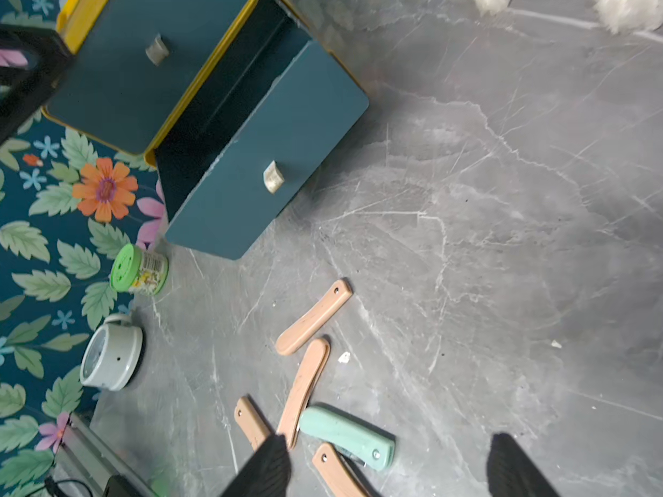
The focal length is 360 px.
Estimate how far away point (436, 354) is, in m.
0.278
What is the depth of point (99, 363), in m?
0.496
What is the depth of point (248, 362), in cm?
39.7
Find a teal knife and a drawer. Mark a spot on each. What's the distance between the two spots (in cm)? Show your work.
Teal knife: at (326, 425), depth ≈ 30.9 cm
Drawer: at (280, 102), depth ≈ 25.9 cm
Offset in the image plane ≈ 24.0 cm
Depth offset = 30.9 - 25.9 = 5.0 cm
Total distance = √(offset in the image plane² + depth offset²) = √(24.0² + 5.0²) = 24.5 cm
